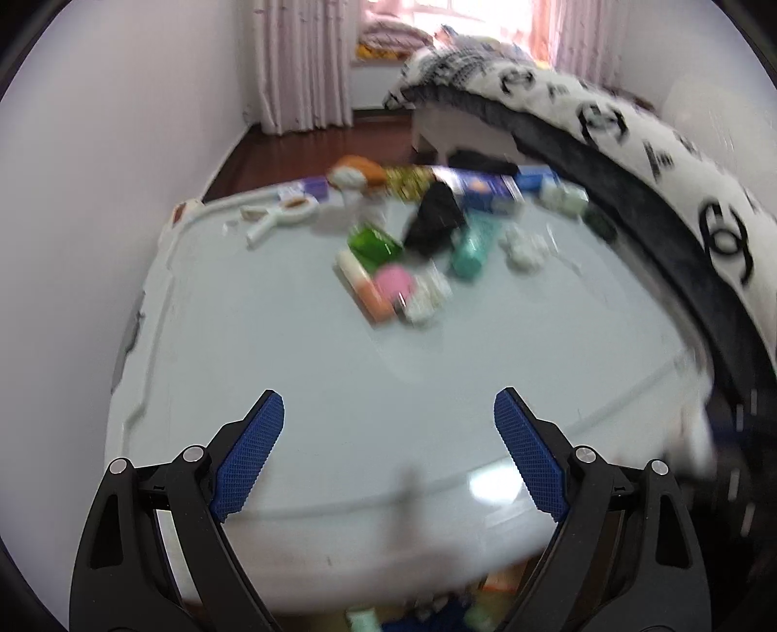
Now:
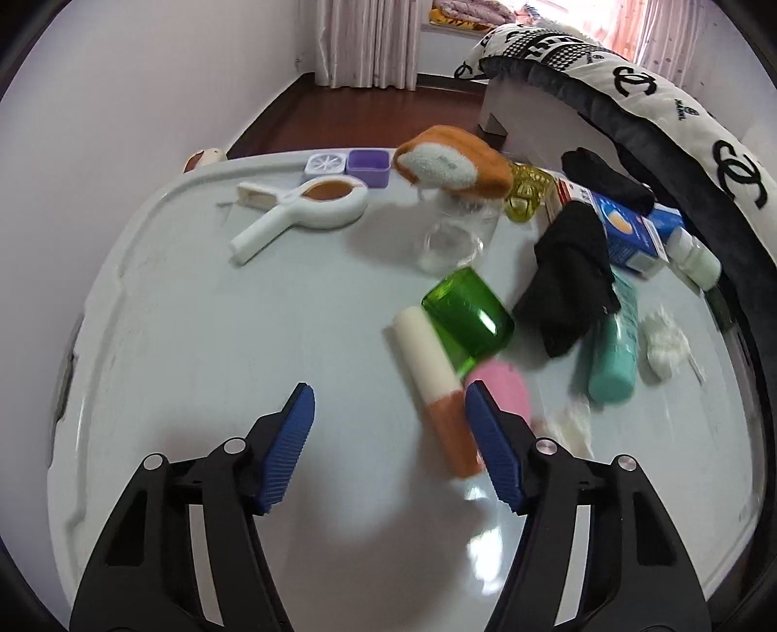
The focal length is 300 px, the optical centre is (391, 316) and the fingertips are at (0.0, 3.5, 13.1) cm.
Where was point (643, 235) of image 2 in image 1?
[500, 188]
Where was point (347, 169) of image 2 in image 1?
[303, 191]
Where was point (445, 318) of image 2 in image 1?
[361, 251]
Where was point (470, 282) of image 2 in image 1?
[373, 232]
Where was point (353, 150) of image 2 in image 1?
[304, 180]
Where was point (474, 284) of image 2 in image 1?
[376, 232]
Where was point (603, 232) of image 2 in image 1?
[449, 189]
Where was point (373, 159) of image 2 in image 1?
[317, 183]
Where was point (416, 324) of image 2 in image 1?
[346, 256]
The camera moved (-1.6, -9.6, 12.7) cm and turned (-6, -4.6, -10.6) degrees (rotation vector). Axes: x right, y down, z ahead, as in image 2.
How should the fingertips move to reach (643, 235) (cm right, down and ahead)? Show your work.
In image 1: (500, 188)
Lens distortion: too large to triangulate
Estimated depth ≈ 17.5 cm
Right of the camera ≈ 20.8 cm
Down from the camera ≈ -6.7 cm
From the fingertips = (right, down, depth) − fingertips = (20.8, -6.7, 17.5) − (0.0, 3.5, 13.1) = (20.8, -10.2, 4.4) cm
Would the fingertips close on that exact spot? no
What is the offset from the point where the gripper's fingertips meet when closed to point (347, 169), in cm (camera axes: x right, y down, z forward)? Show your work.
In image 1: (303, 191)
Lens distortion: too large to triangulate
Estimated depth ≈ 19.2 cm
Right of the camera ≈ -3.1 cm
Down from the camera ≈ -10.3 cm
From the fingertips = (right, down, depth) − fingertips = (-3.1, -10.3, 19.2) − (0.0, 3.5, 13.1) = (-3.1, -13.8, 6.1) cm
Would the fingertips close on that exact spot? no
